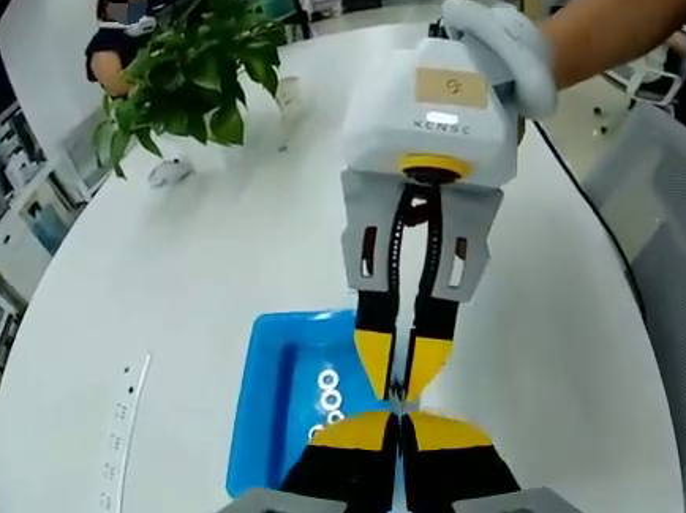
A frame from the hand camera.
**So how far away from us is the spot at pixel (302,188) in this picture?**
Maybe 50.7cm.

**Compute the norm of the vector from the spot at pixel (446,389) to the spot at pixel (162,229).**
Approximately 53.2cm.

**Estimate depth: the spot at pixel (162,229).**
Looks like 54.5cm.

